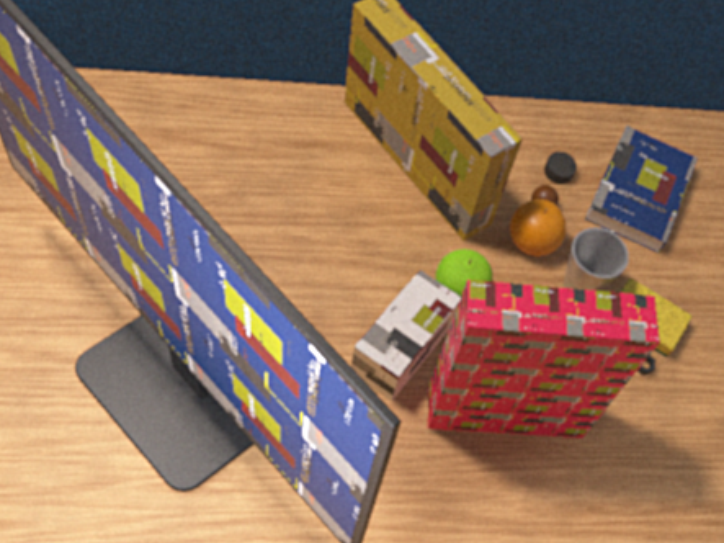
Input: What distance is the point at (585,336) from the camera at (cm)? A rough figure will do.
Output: 95
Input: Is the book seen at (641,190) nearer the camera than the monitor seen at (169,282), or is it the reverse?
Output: monitor
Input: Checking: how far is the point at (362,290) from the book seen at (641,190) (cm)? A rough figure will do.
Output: 44
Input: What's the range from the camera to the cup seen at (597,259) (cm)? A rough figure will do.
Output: 130
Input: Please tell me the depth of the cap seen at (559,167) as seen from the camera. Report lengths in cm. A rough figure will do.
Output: 138
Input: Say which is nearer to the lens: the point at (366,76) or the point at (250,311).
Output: point at (250,311)
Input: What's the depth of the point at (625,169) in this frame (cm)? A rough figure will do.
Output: 138
